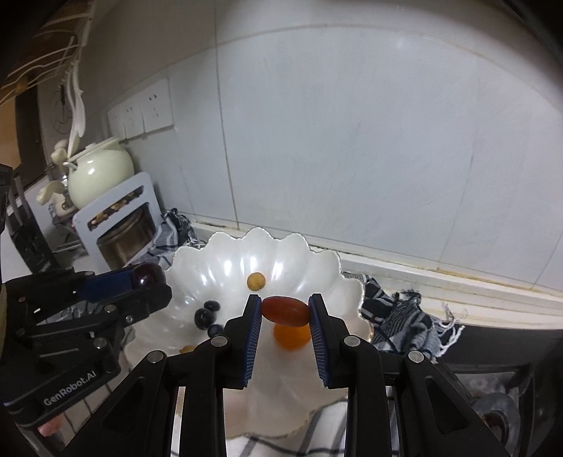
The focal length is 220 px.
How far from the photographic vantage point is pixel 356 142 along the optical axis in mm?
227

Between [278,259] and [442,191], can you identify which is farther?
[278,259]

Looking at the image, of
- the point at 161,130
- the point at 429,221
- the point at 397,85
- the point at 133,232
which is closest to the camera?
the point at 397,85

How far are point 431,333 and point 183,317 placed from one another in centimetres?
32.8

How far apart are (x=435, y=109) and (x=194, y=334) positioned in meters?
0.405

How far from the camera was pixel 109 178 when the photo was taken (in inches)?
11.33

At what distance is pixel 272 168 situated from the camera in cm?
29.1

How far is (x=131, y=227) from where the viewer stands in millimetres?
351

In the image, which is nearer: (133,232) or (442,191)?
(442,191)

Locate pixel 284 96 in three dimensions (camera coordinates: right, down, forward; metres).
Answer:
(0.000, -0.177, 0.222)

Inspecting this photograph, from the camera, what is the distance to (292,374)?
0.211 meters

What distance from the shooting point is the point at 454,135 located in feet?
0.552

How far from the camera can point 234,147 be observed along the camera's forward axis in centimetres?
29.1

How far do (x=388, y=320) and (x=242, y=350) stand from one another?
226 mm

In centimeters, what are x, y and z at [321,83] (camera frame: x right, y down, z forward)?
(4.2, -18.1, 19.8)

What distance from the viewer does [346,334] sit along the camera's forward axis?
8.6cm

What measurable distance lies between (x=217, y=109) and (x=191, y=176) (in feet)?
0.457
